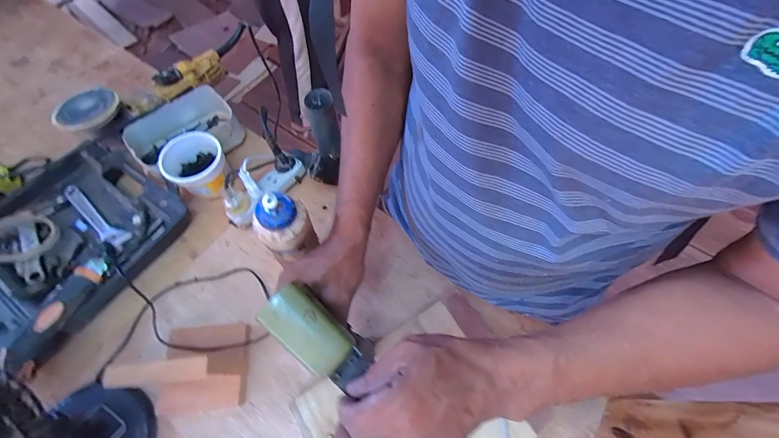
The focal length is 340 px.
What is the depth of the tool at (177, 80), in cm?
64.3
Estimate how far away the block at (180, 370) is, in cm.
40.4
